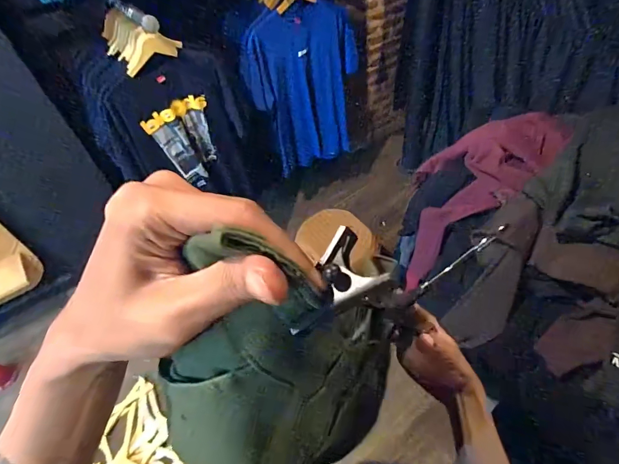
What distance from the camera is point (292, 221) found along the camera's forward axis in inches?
83.62

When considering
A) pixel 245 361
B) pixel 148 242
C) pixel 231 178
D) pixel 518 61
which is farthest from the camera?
pixel 231 178

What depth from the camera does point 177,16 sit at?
1199 mm

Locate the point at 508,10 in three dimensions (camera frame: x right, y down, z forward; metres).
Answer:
(0.752, -0.836, 1.325)

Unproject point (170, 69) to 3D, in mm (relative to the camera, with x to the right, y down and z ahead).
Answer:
(-471, -557, 1267)

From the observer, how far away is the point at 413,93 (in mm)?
2110

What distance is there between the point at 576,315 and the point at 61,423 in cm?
83.7

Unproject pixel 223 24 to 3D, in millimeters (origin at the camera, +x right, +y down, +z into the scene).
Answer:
(-305, -739, 1307)

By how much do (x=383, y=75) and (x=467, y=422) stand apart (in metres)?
2.118

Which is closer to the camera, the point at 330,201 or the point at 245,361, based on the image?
the point at 245,361

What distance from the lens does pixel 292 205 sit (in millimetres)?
2058

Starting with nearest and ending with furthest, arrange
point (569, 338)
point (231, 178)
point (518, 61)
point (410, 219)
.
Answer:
point (569, 338) → point (410, 219) → point (518, 61) → point (231, 178)

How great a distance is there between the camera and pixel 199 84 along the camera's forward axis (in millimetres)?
1358

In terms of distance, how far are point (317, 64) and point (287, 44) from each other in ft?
0.567

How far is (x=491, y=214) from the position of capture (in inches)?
31.11

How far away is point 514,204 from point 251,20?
116.7 centimetres

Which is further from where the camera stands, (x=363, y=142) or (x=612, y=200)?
(x=363, y=142)

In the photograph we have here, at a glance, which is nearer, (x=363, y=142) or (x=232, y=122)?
(x=232, y=122)

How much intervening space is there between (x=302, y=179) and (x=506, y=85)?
1.052m

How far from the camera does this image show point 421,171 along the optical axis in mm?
1037

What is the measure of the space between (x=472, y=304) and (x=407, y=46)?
171.0 cm

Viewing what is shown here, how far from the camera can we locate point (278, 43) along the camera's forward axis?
1.498m

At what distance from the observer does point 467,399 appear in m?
0.407
